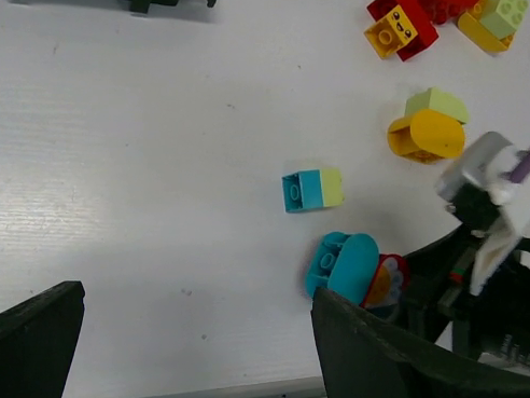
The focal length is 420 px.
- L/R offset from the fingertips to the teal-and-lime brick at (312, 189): 3.4 inches to the right.
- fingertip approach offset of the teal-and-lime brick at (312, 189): 6.9 inches.
